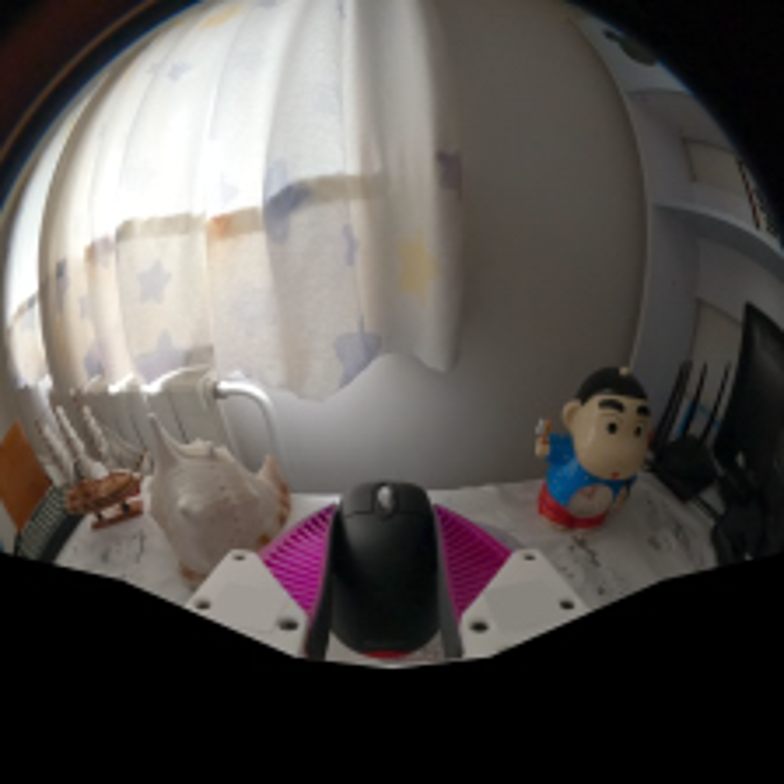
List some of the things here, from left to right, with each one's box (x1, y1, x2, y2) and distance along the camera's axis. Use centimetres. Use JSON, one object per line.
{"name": "white conch shell", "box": [147, 413, 290, 584], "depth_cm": 25.5}
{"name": "cartoon boy figurine", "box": [536, 368, 651, 528], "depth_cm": 28.8}

